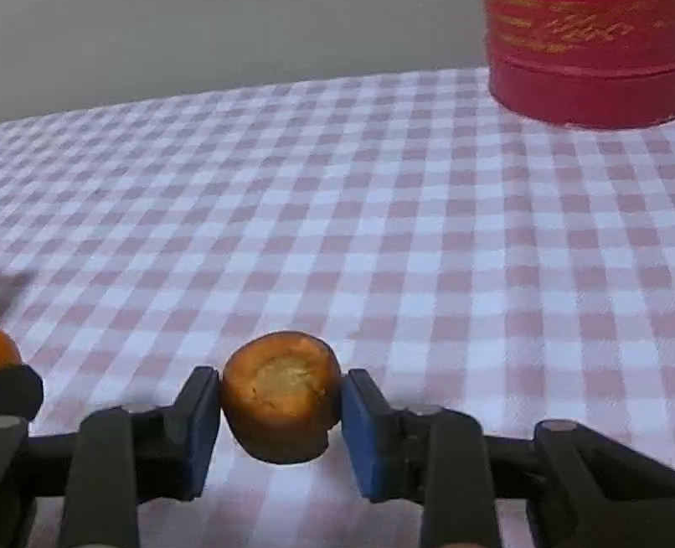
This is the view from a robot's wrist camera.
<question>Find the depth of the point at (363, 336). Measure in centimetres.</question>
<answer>It's about 24.7 cm away.</answer>
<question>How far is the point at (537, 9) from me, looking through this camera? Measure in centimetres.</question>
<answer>The depth is 33.1 cm.</answer>
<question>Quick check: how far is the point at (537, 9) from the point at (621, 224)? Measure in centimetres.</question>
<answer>14.4 cm</answer>
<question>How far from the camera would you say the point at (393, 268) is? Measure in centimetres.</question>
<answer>The camera is 27.9 cm from the point at (393, 268).</answer>
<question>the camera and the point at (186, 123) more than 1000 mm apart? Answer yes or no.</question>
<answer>No.</answer>
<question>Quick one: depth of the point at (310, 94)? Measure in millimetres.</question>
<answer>The depth is 474 mm.</answer>
